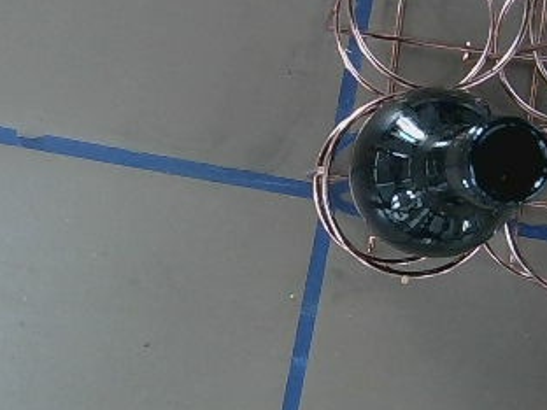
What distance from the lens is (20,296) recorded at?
49.2cm

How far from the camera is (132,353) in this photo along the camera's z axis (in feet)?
1.62

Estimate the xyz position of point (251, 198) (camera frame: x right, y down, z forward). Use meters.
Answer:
(-0.013, -0.004, 0.489)

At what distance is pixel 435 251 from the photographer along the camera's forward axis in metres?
0.33

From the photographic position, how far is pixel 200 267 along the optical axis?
491 millimetres

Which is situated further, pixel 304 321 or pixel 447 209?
pixel 304 321

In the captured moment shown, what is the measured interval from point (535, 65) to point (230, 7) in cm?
18.7

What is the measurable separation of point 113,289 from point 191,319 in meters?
0.05

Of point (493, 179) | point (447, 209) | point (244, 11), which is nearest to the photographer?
point (493, 179)

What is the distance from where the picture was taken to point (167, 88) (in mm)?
487

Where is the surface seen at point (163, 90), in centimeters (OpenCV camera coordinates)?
(-6.5, -6.9, 48.7)

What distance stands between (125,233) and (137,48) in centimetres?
11.1

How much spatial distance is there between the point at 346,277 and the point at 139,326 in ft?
0.42

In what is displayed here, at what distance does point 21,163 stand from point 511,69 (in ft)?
0.98

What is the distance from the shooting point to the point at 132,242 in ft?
1.61

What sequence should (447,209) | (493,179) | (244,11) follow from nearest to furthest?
(493,179) < (447,209) < (244,11)

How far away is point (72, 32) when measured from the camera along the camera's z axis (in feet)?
1.59

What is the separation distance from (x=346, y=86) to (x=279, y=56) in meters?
0.04

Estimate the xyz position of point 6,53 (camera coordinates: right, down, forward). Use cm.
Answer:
(-15.7, -9.0, 48.7)

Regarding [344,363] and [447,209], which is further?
[344,363]

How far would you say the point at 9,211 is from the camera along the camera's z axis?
490mm

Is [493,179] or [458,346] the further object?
[458,346]

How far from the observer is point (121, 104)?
0.49m
